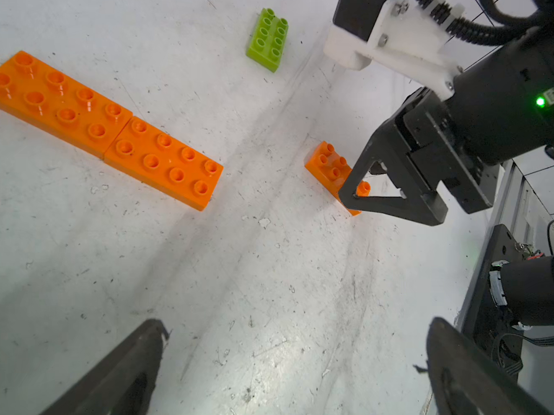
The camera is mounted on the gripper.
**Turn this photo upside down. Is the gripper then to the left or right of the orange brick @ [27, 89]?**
left

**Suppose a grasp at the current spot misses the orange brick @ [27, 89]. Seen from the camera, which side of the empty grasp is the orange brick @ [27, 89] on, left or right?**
left

